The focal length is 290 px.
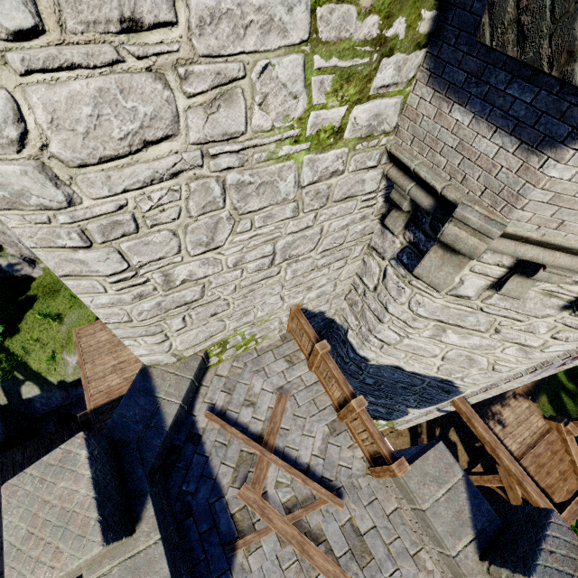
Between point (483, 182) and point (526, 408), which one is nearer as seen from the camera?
point (483, 182)

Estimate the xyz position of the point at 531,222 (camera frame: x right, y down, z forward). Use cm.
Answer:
(239, -66, 285)

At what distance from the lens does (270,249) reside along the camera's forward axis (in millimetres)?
4156

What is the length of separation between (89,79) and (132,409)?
4.75 meters

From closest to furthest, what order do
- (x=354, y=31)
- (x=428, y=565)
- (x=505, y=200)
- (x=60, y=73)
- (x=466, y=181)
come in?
(x=60, y=73) → (x=354, y=31) → (x=505, y=200) → (x=466, y=181) → (x=428, y=565)

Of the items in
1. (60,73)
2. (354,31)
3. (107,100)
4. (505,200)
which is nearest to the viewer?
(60,73)

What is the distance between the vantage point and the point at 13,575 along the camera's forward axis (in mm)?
3332

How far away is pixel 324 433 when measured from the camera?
587 cm

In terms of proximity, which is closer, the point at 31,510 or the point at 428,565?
the point at 31,510

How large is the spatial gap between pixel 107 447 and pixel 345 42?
5.69m

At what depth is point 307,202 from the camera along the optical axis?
3.78 meters

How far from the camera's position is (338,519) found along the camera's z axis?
201 inches

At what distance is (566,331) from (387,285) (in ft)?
9.28

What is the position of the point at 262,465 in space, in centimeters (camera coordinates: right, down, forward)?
(-50, 331, 543)

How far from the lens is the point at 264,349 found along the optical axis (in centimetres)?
676

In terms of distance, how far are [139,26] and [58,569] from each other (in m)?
5.21

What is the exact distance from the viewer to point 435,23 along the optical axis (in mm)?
2736

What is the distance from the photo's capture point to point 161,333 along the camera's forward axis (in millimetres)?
4395

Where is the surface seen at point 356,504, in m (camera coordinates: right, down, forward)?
(1.22, 3.91, 5.25)

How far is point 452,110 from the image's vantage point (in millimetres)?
2926

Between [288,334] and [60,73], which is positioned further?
[288,334]

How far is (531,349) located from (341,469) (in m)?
4.15

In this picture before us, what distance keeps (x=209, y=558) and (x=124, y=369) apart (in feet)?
23.5
